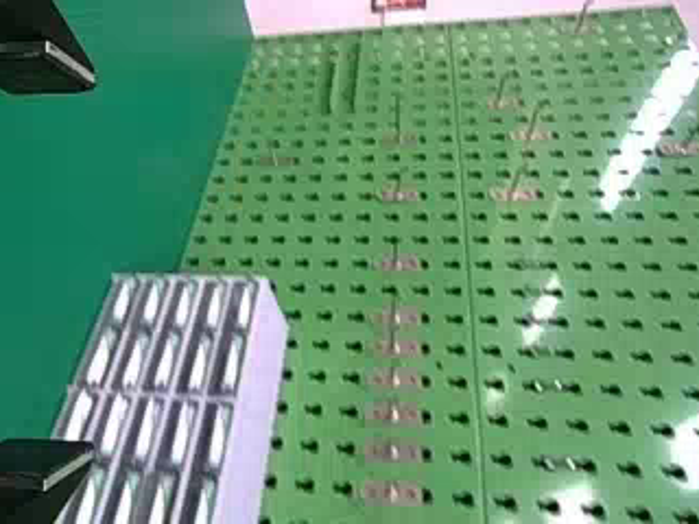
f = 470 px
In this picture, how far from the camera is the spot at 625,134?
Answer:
905 millimetres.
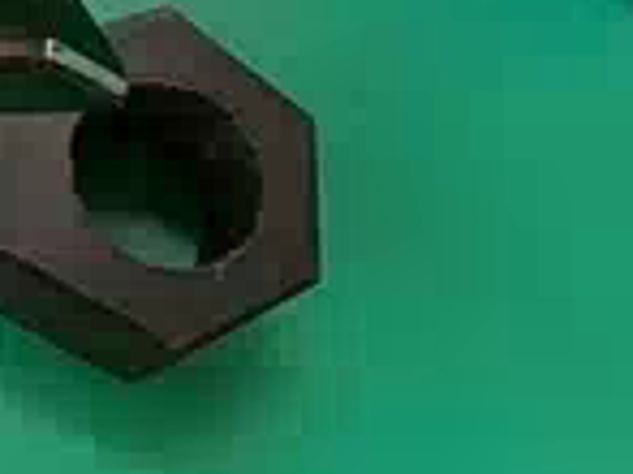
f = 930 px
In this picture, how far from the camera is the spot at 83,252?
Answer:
240 millimetres.
